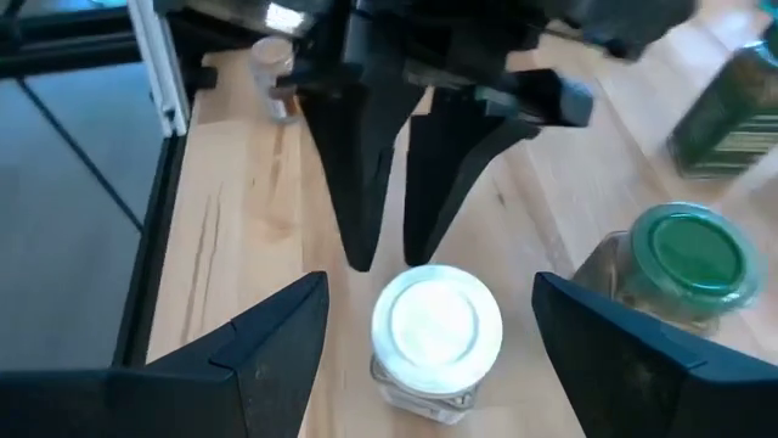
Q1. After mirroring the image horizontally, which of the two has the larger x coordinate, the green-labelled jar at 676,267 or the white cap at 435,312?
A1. the white cap

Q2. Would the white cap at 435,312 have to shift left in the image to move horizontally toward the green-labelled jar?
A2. no

